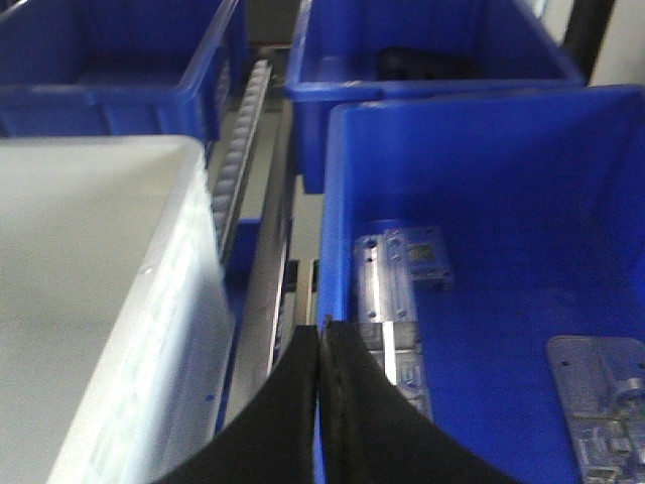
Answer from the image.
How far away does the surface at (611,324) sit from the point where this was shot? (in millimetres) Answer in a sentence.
The z-distance from the camera to the surface at (611,324) is 535 mm.

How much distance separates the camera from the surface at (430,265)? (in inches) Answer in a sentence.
The range from the camera to the surface at (430,265) is 23 in.

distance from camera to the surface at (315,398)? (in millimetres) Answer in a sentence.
Along the camera's viewing axis, the surface at (315,398) is 94 mm out.

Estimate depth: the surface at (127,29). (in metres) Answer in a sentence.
Looking through the camera, the surface at (127,29) is about 1.00 m away.

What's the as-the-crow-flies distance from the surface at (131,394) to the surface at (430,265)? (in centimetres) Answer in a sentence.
The distance of the surface at (131,394) from the surface at (430,265) is about 40 cm.

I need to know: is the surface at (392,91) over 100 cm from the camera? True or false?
False

